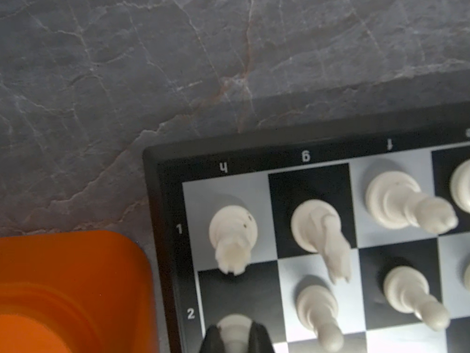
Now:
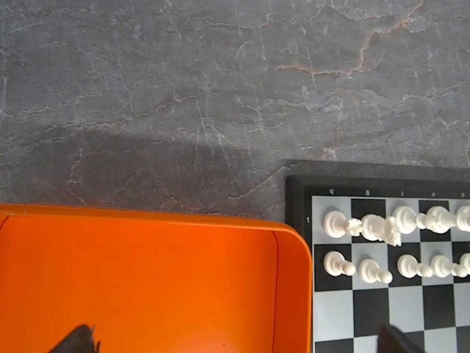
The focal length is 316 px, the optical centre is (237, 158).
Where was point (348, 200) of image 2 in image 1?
[262, 178]
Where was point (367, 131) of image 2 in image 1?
[316, 24]
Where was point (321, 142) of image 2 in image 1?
[215, 68]
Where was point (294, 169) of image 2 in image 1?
[166, 132]
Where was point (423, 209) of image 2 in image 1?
[442, 170]
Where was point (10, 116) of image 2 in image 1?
out of view
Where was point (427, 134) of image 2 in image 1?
out of view
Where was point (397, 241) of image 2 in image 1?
[341, 272]
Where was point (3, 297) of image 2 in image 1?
out of view
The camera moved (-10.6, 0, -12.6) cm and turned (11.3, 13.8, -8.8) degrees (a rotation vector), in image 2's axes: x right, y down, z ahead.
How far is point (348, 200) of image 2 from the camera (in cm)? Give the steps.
Same point in image 1: (262, 178)
Lens distortion: small
Without the rotation = (262, 178) rotated by (-11.3, -13.8, 8.8) degrees = (176, 241)
Parallax in x = 176 - 348 = -172 px
Pixels from centre = 176 - 237 = -61 px
Depth = (focal length × move right - pixels from centre × move ahead) / parallax = (316 × (-10.6) - (-61) × (-12.6)) / (-172) = (-3349.6 - 768.6) / (-172) = -4118.2 / (-172) = 23.9 cm
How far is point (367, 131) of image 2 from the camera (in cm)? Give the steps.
Same point in image 1: (316, 24)
Lens distortion: small, but non-square pixels can throw off triangulation
Depth ≈ 27.1 cm
